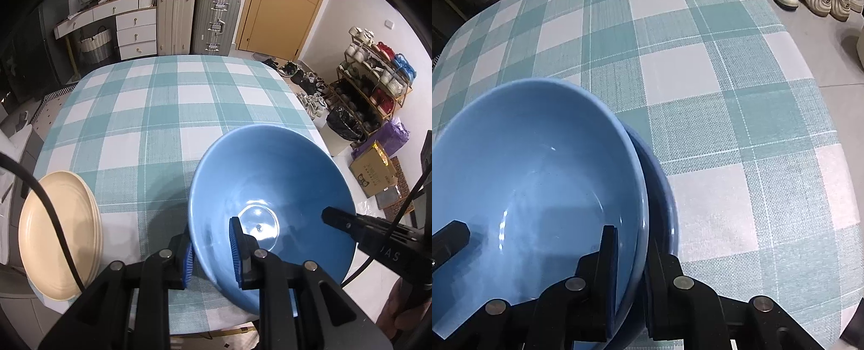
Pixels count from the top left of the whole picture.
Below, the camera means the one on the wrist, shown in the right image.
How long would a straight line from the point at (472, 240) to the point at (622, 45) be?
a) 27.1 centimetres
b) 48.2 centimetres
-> a) 27.1 centimetres
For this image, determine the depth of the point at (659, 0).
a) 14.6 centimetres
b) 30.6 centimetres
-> b) 30.6 centimetres
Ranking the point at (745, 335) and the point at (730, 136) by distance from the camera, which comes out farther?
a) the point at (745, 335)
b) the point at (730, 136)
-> b) the point at (730, 136)
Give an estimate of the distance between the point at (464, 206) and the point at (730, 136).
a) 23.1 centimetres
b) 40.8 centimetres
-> a) 23.1 centimetres
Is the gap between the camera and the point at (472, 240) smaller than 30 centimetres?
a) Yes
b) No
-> a) Yes
